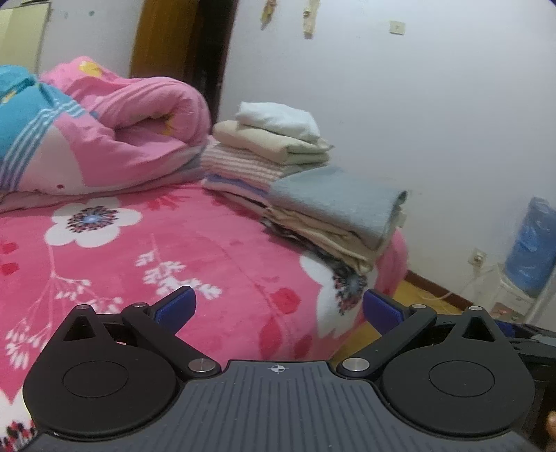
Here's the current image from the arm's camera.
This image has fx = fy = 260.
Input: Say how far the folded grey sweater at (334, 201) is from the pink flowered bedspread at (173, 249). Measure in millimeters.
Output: 309
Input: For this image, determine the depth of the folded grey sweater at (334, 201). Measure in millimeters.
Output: 463
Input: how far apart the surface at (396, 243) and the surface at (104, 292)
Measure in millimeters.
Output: 697
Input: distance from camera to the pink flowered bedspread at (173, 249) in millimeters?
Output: 459
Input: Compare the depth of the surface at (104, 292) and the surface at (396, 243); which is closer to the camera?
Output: surface at (104, 292)
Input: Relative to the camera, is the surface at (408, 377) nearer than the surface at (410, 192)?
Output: Yes
